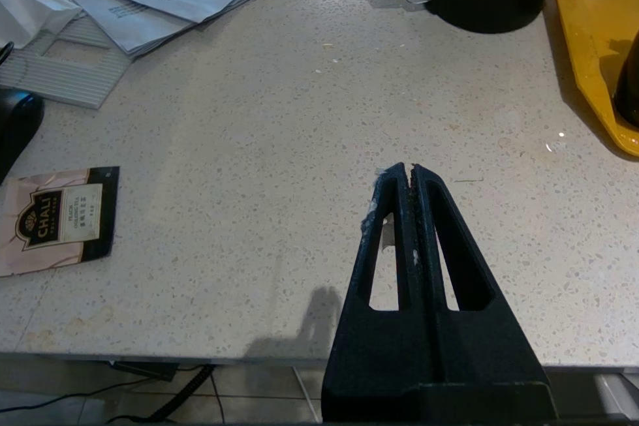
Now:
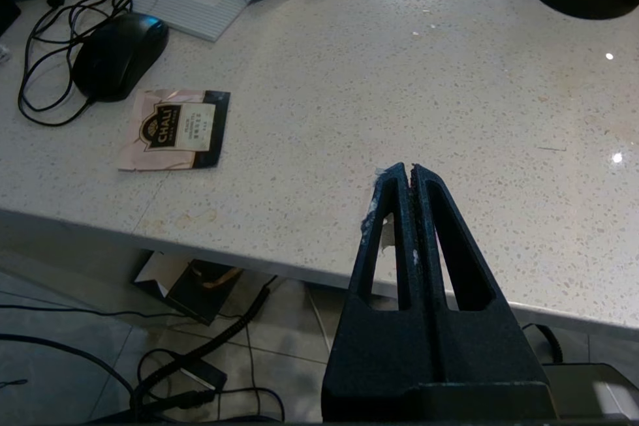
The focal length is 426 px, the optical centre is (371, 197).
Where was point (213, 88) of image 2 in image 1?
[99, 163]
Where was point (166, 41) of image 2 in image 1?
[41, 115]
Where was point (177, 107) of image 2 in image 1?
[57, 194]
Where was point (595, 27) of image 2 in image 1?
[500, 42]
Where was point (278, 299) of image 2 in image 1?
hidden
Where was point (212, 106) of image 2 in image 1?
[99, 186]
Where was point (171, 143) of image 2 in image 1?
[54, 236]
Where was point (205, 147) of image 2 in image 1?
[95, 234]
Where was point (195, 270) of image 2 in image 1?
hidden
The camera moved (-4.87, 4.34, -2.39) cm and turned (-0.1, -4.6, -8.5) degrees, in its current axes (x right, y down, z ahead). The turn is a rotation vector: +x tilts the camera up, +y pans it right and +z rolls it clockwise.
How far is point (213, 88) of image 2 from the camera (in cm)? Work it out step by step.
In image 1: (99, 163)
Lens distortion: small
With the camera's turn undone = (99, 163) rotated by (0.1, 4.6, 8.5) degrees = (152, 128)
Parallax in x = 152 - 213 = -61 px
Pixels from centre = 152 - 371 = -219 px
Depth = (focal length · move right - pixels from centre · move ahead) / parallax = (426 · (-4.87) - (-219) · (-2.39)) / (-61) = (-2074.62 - 523.41) / (-61) = -2598.03 / (-61) = 42.6 cm
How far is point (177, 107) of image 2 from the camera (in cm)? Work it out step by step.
In image 1: (57, 194)
Lens distortion: small
With the camera's turn undone = (57, 194) rotated by (0.1, 4.6, 8.5) degrees = (110, 152)
Parallax in x = 110 - 177 = -67 px
Pixels from centre = 110 - 371 = -261 px
Depth = (focal length · move right - pixels from centre · move ahead) / parallax = (426 · (-4.87) - (-261) · (-2.39)) / (-67) = (-2074.62 - 623.79) / (-67) = -2698.41 / (-67) = 40.3 cm
